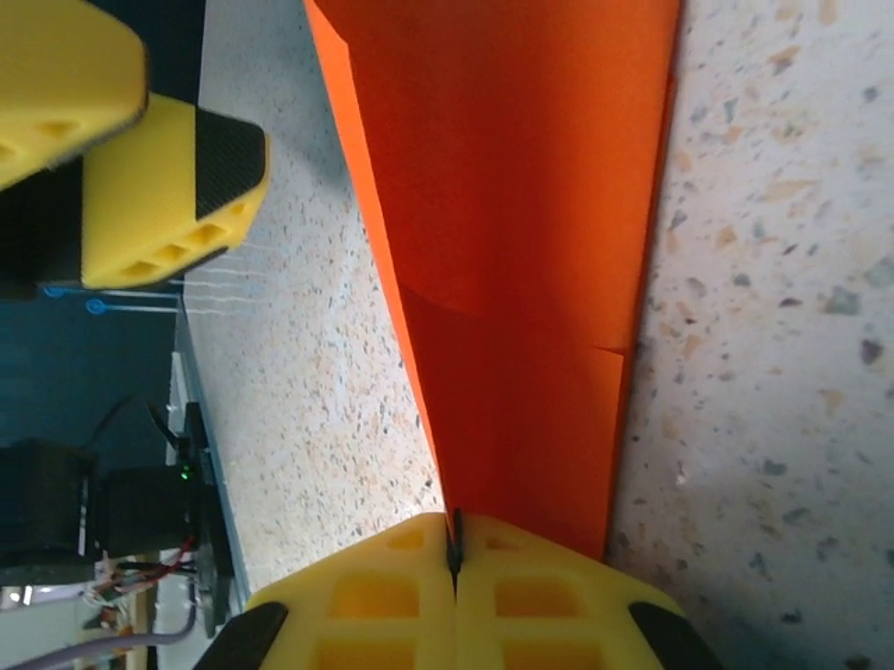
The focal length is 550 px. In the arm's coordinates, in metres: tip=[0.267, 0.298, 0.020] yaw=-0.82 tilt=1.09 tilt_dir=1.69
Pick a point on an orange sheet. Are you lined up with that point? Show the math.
Orange sheet: at (500, 124)
Spot straight below the gripper: (524, 531)
Error right in the picture ≈ 0.012 m (as if seen from straight overhead; perspective puts the point's pixel left of the landing spot)
Error up in the picture ≈ 0.070 m
Picture right, in the arm's axes = (cos(yaw), sin(yaw)) = (cos(-0.82), sin(-0.82)) = (0.682, -0.731)
Picture up, in the arm's axes = (-sin(yaw), cos(yaw)) = (0.731, 0.682)
Move = error right × picture right + error up × picture up = 0.012 × (0.682, -0.731) + 0.070 × (0.731, 0.682) = (0.059, 0.039) m
New position = tip + move = (0.267, 0.298) + (0.059, 0.039) = (0.326, 0.337) m
Distance to move = √(0.059² + 0.039²) = 0.071 m
Lined up (within 0.02 m)? 0.071 ≥ 0.02, so no
